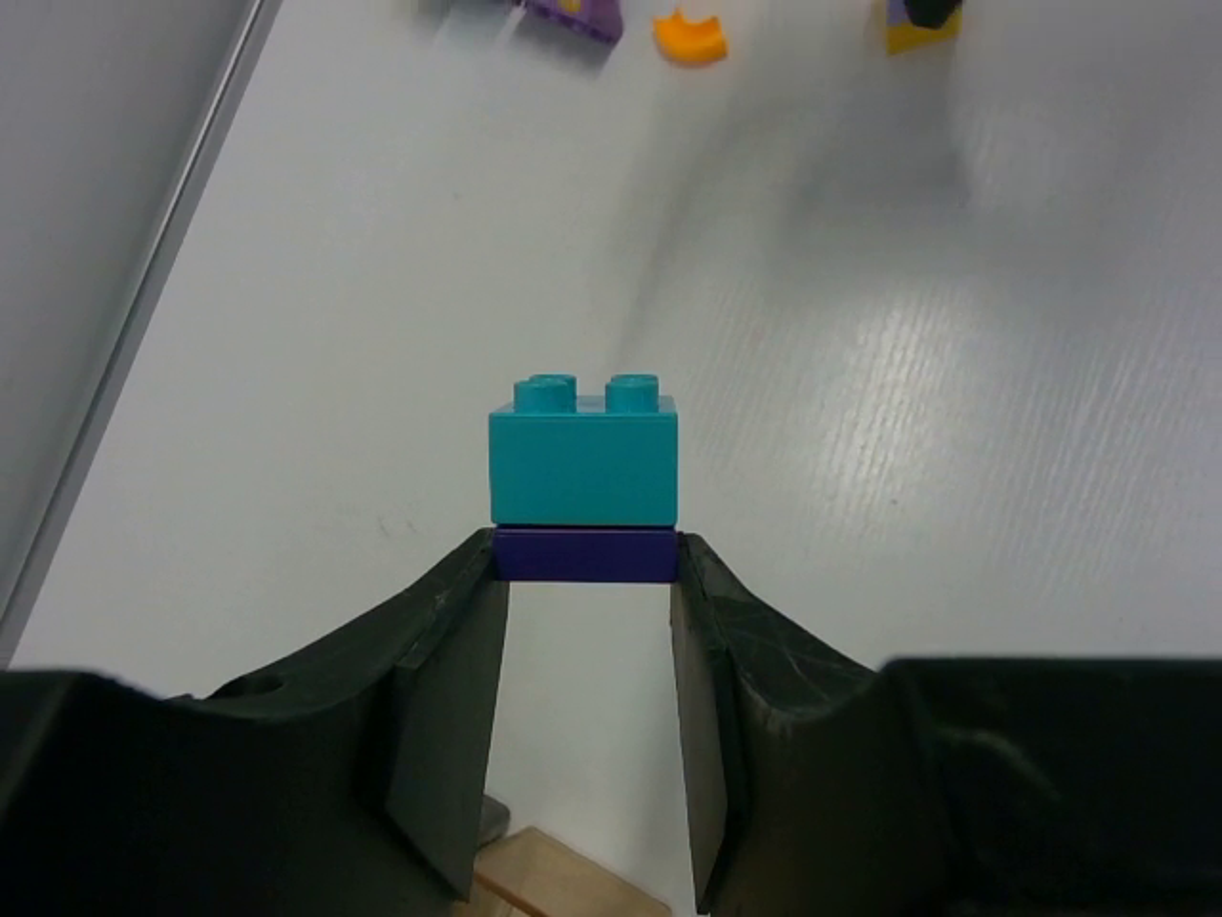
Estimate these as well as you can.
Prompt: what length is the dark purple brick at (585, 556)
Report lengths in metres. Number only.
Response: 0.031

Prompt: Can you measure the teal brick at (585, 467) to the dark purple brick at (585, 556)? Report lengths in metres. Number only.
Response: 0.016

